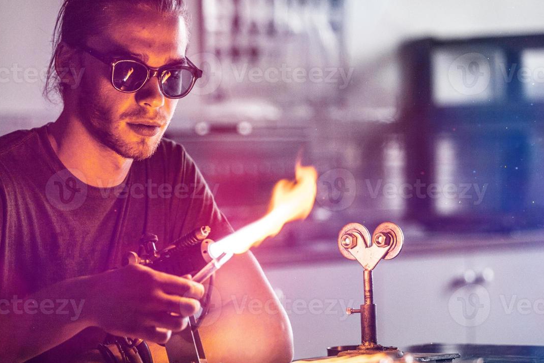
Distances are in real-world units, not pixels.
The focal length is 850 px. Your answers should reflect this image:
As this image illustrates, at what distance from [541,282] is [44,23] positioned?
212cm

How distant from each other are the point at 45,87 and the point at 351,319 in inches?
60.1

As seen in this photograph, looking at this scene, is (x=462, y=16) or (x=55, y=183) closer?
(x=55, y=183)

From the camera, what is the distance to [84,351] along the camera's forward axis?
1434 mm

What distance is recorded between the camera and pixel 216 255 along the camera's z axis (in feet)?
4.14

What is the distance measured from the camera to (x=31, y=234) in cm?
155

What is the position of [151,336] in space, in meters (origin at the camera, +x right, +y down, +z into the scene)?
(-0.17, 0.21, 1.18)

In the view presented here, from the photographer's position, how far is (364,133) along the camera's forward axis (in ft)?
12.0

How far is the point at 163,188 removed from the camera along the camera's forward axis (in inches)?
68.2

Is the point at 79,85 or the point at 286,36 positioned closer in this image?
the point at 79,85

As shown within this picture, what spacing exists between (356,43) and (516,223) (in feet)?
3.30

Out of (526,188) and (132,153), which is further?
(526,188)

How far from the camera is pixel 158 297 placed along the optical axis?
1.14 meters

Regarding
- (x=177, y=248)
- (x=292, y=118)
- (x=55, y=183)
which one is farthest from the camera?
(x=292, y=118)

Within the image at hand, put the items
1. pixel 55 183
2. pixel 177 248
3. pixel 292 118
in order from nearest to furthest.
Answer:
1. pixel 177 248
2. pixel 55 183
3. pixel 292 118

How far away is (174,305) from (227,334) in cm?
50

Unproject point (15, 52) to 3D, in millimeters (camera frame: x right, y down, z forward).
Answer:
(-781, -393, 2587)

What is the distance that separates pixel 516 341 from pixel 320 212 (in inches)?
35.9

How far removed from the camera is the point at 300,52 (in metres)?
3.49

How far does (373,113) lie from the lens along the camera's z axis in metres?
3.67

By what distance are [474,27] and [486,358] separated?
2608mm

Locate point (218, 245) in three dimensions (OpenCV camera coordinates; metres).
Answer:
(-0.08, 0.10, 1.27)

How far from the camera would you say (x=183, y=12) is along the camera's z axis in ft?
5.85
